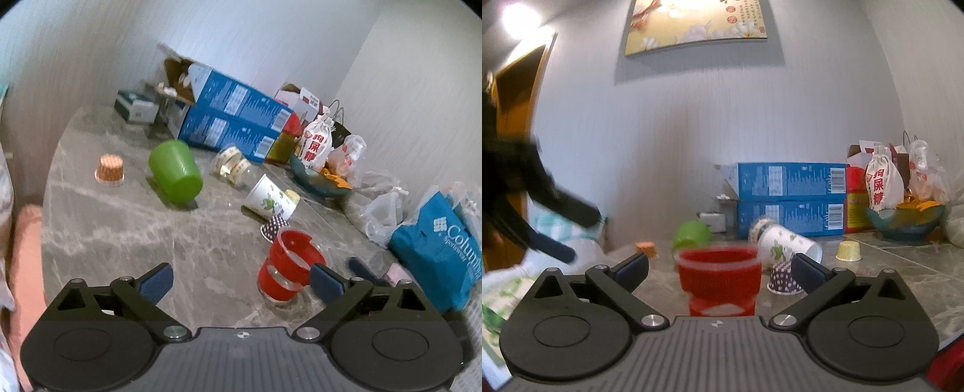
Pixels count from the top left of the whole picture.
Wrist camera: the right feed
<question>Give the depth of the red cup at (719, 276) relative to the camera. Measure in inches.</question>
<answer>approximately 5.7 in</answer>
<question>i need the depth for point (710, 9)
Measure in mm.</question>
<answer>approximately 812 mm</answer>
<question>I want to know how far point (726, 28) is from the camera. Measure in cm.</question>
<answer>approximately 81.3 cm</answer>
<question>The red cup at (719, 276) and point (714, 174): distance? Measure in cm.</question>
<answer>approximately 74.2 cm</answer>
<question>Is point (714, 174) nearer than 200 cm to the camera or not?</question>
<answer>yes</answer>
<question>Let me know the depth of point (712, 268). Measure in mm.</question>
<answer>approximately 148 mm</answer>
